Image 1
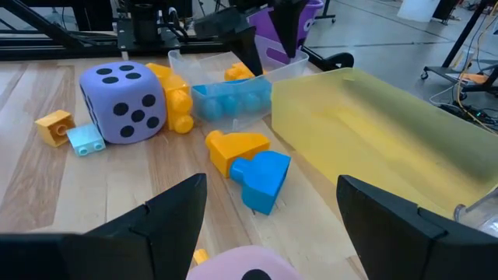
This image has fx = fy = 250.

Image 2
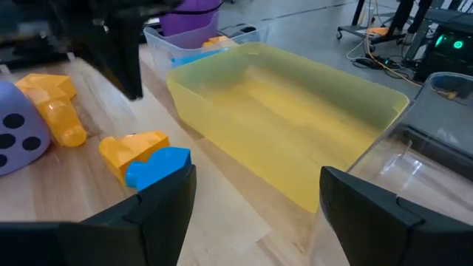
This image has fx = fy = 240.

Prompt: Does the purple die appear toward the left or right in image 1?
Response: left

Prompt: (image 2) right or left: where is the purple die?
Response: left

